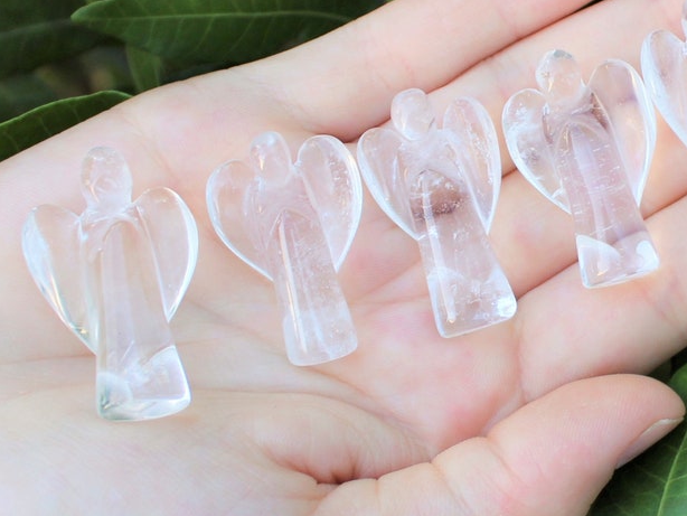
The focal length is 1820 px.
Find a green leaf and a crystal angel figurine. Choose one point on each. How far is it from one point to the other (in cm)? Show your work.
Green leaf: pixel (677, 503), depth ≈ 25.0 cm
Crystal angel figurine: pixel (120, 283), depth ≈ 28.0 cm
Offset across the image ≈ 8.7 cm
Depth offset = 28.0 - 25.0 = 3.0 cm
Total distance = √(offset across the image² + depth offset²) = √(8.7² + 3.0²) = 9.2 cm
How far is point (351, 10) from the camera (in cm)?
30.6
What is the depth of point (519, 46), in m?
0.310
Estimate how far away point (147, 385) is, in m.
0.263
